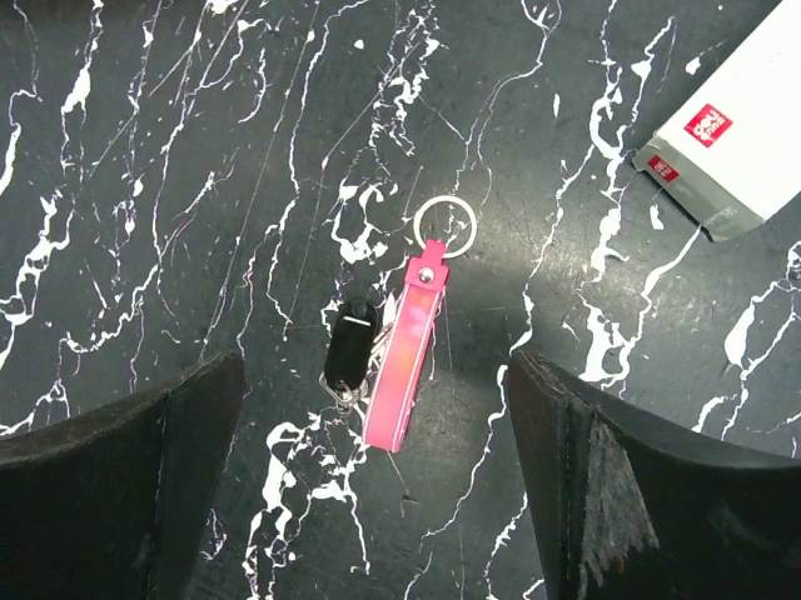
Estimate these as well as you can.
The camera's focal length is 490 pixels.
Pick right or left: which way should the white box located at <724, 155> move to be centred horizontally in this photo?
[1] right [2] left
Answer:
2
In the camera's frame, what displacement brings the small dark key located at <357, 325> to where the white box located at <724, 155> is? Give left/right, up/down and forward/back.
[1] left: 14.4 cm / down: 6.7 cm / back: 6.7 cm [2] right: 14.4 cm / down: 6.7 cm / back: 6.7 cm [3] left: 14.4 cm / up: 6.7 cm / back: 6.7 cm [4] right: 14.4 cm / up: 6.7 cm / back: 6.7 cm
Answer:
4
Does the small dark key span more than 0.9 cm in width?
[1] Yes [2] No
Answer:
1
